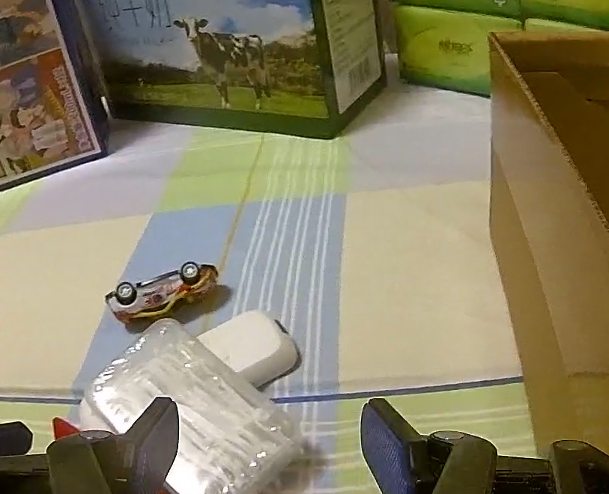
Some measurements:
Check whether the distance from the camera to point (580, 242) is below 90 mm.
no
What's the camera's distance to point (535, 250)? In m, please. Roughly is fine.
approx. 0.21 m
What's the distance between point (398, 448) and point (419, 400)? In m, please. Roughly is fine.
approx. 0.16 m
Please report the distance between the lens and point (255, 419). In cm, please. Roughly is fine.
approx. 22 cm
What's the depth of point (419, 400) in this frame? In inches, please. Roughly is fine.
approx. 10 in
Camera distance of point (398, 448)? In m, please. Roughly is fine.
approx. 0.10 m
